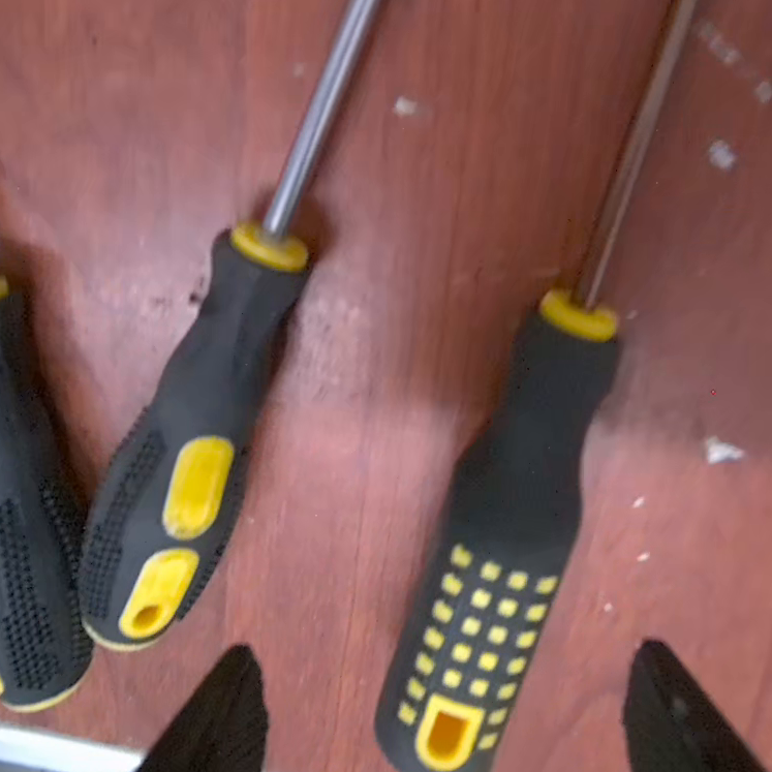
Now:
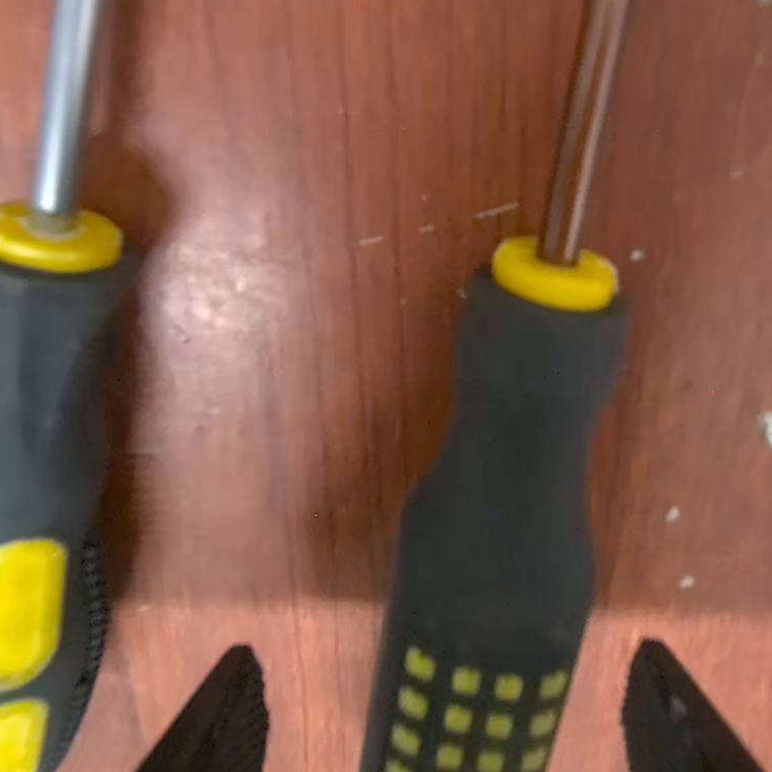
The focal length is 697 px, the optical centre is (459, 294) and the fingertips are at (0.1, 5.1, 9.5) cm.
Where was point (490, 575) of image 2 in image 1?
[518, 500]
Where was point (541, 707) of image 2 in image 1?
[535, 599]
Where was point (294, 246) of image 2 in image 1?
[409, 277]
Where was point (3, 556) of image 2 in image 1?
[201, 445]
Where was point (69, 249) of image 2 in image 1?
[281, 254]
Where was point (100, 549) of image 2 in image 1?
[243, 462]
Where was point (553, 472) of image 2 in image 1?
[562, 444]
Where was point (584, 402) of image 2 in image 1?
[588, 402]
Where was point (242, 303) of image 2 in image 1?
[368, 309]
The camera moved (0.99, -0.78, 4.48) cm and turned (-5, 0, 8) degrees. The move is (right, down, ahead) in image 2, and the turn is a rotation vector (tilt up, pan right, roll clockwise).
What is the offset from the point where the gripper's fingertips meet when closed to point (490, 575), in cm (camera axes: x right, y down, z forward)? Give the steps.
Same point in image 1: (518, 500)
Lens distortion: small
Corrected for the turn = (518, 500) rotated by (5, 0, -8) degrees = (540, 426)
Disparity in y = 426 - 575 = -149 px
Pixels from centre = 426 - 294 = 132 px
Depth = (focal length * move down - pixels from centre * move ahead) / disparity = (697 * (-0.78) - 132 * 4.48) / (-149) = (-543.66 - 591.36) / (-149) = -1135.02 / (-149) = 7.6 cm
Right of the camera: about 0.3 cm
Down from the camera: about 2.9 cm
Offset = (right, down, depth) - fingertips = (0.3, 2.9, 7.6) - (0.1, 5.1, 9.5) = (0.2, -2.2, -1.9) cm
Would the fingertips close on that exact spot? no
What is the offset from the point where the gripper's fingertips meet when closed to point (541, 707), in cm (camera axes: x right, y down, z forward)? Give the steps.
Same point in image 1: (535, 599)
Lens distortion: small
Corrected for the turn = (535, 599) rotated by (5, 0, -8) degrees = (569, 516)
Disparity in y = 516 - 707 = -191 px
Pixels from centre = 516 - 294 = 222 px
Depth = (focal length * move down - pixels from centre * move ahead) / disparity = (697 * (-0.78) - 222 * 4.48) / (-191) = (-543.66 - 994.56) / (-191) = -1538.22 / (-191) = 8.1 cm
Right of the camera: about 0.9 cm
Down from the camera: about 4.5 cm
Offset = (right, down, depth) - fingertips = (0.9, 4.5, 8.1) - (0.1, 5.1, 9.5) = (0.8, -0.6, -1.4) cm
Would the fingertips close on that exact spot? maybe
